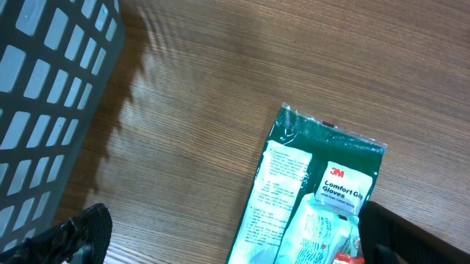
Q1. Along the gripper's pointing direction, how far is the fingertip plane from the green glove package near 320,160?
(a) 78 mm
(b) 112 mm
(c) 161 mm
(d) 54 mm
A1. (c) 161 mm

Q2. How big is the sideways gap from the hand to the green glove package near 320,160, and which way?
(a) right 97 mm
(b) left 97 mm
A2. (a) right 97 mm

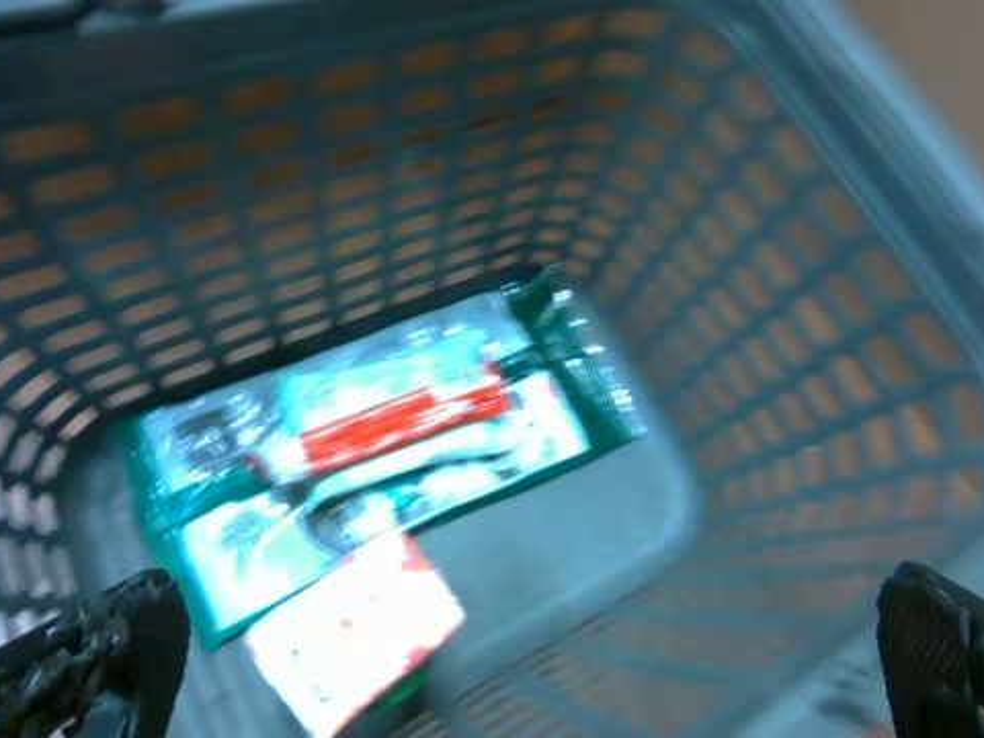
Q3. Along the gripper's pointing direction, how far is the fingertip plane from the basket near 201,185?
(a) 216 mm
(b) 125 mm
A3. (a) 216 mm

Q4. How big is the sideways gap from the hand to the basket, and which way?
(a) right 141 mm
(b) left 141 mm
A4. (b) left 141 mm

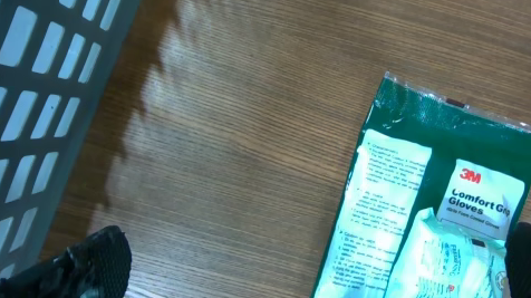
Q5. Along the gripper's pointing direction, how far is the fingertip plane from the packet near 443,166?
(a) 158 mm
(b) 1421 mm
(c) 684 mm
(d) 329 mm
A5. (a) 158 mm

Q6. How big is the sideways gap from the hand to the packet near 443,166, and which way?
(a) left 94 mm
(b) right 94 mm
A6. (b) right 94 mm

